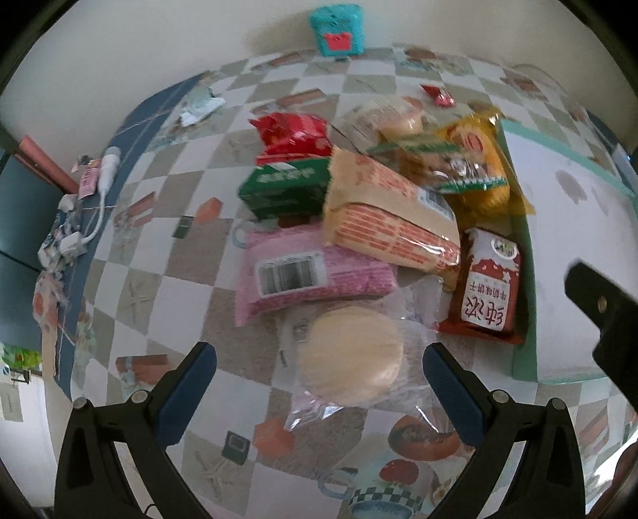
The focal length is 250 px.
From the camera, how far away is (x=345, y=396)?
4.41 inches

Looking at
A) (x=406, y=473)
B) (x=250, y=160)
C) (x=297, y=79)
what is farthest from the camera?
(x=297, y=79)

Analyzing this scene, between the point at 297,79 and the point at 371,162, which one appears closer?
the point at 371,162

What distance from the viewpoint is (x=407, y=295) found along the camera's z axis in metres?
0.15

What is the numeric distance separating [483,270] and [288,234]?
12.3 centimetres

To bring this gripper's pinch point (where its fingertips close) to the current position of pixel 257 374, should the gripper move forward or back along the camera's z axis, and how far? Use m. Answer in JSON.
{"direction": "forward", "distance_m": 0.027}

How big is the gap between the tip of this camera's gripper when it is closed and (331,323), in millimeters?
12

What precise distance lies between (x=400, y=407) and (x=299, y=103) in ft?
1.04

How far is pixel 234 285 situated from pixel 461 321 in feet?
0.53

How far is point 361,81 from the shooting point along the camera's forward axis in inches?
9.38

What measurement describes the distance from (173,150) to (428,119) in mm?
321

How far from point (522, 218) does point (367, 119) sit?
15.8 centimetres

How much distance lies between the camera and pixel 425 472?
114 mm

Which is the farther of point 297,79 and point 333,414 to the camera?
point 297,79

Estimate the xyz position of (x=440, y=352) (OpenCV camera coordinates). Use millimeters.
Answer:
(50, 32, 88)

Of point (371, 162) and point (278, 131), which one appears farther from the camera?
point (278, 131)

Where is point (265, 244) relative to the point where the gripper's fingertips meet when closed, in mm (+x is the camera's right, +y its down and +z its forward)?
(-32, -53, 15)

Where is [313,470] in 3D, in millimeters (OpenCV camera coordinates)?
(-3, 134, 129)

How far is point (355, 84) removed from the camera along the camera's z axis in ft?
0.78

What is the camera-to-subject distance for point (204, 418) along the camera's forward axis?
15.3 centimetres

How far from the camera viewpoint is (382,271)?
0.14 m

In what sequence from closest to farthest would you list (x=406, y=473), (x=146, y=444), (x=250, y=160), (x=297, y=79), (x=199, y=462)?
(x=146, y=444) < (x=406, y=473) < (x=199, y=462) < (x=250, y=160) < (x=297, y=79)

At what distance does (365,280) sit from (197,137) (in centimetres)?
29.1

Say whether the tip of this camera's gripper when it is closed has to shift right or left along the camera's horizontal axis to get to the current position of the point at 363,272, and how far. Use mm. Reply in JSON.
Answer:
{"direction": "right", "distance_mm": 25}

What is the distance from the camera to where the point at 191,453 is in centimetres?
14.4

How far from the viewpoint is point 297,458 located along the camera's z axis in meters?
0.13

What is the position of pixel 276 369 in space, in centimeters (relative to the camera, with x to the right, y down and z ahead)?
(-2.8, 6.4, 15.7)
